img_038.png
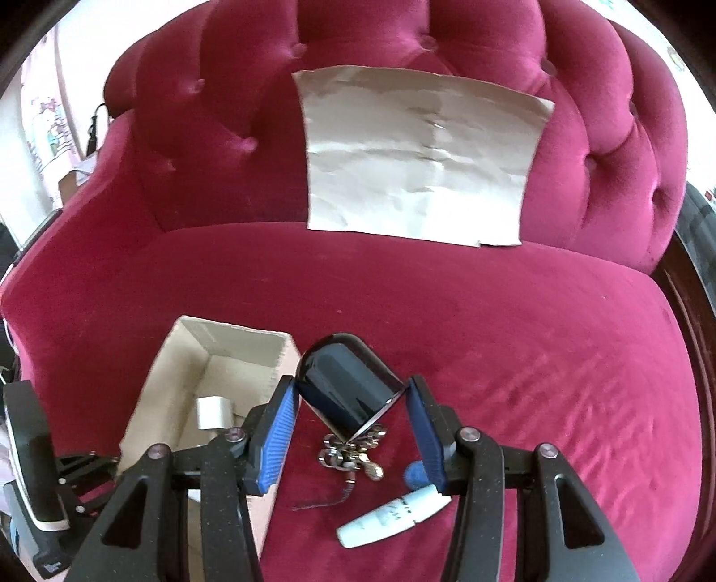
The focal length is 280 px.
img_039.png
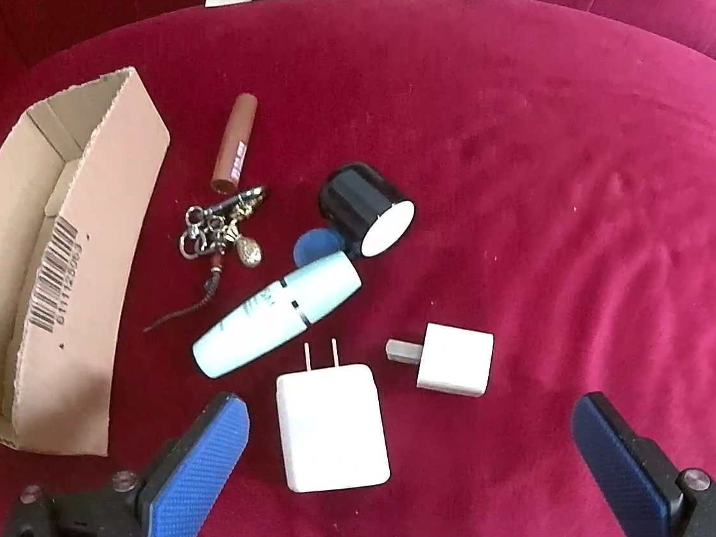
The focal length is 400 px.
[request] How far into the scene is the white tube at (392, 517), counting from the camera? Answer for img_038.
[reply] about 15.6 cm
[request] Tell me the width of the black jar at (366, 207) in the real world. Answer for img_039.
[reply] about 4.6 cm
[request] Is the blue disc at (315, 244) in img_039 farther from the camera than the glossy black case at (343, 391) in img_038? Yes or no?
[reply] yes
